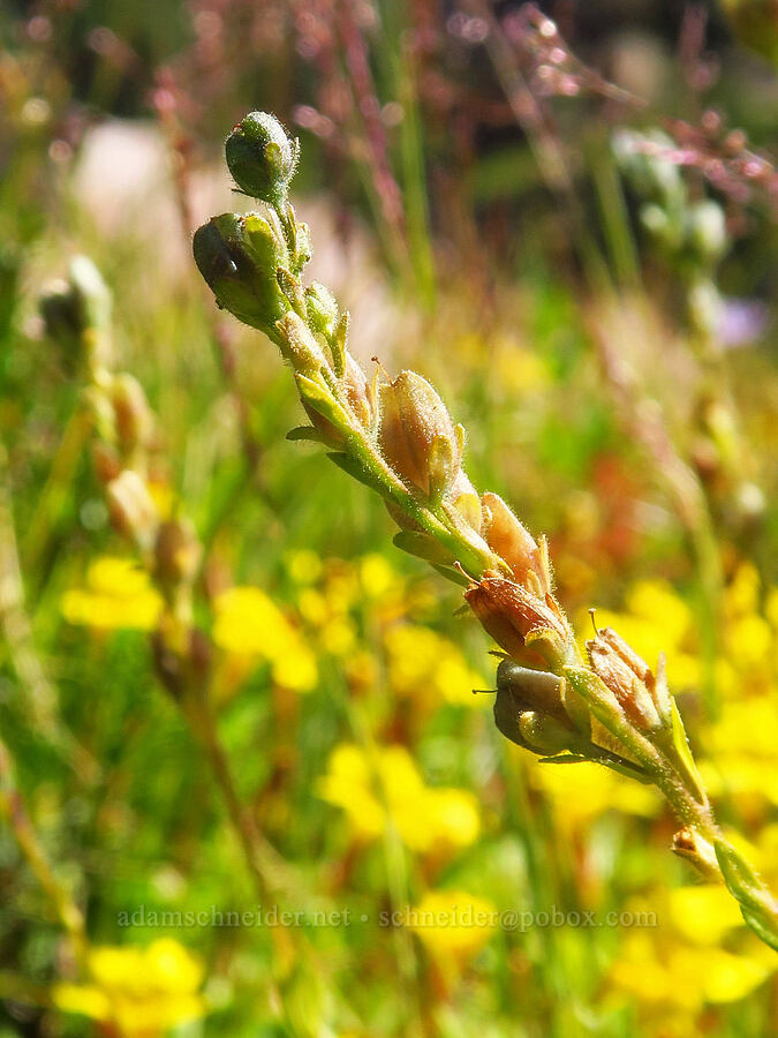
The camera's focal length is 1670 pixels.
Input: Looking at this photo, what's the depth of the sunlit plant stalk at (163, 568), in inches? Format: JSON
Output: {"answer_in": 4.8}
Input: Please give distance of the green seed capsule at (243, 266) from the brown seed capsule at (417, 434). Use inches. Format: JSON
Output: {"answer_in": 0.4}
Input: Depth of the green seed capsule at (243, 266) from the viewer, in inches? Format: JSON
Output: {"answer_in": 2.9}
Input: Measure the straight-line distance from the sunlit plant stalk at (163, 568) to the green leaf at (686, 754). Use inches. Format: JSON
Output: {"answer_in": 2.3}
Input: I want to know how far the green leaf at (686, 754) is from the camera. Use inches. Format: JSON
Output: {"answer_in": 2.8}
Input: Please report the distance between the lens and the brown seed capsule at (417, 434). Use inches. Format: JSON
Output: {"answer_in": 2.9}
